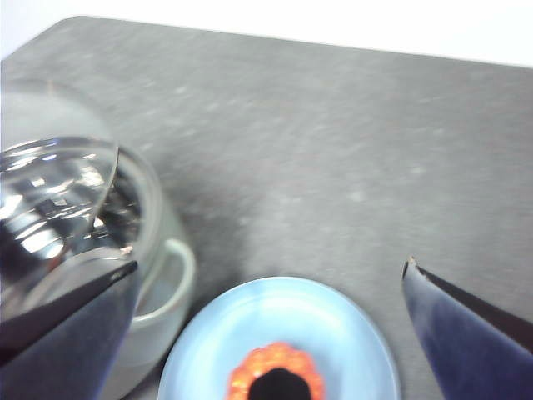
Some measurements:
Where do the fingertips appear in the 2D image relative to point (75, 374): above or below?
above
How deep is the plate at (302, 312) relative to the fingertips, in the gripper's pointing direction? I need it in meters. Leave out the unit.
0.192
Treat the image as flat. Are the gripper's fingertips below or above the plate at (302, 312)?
above
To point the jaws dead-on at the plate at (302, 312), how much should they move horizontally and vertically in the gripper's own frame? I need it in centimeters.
3.0 right, 16.8 down
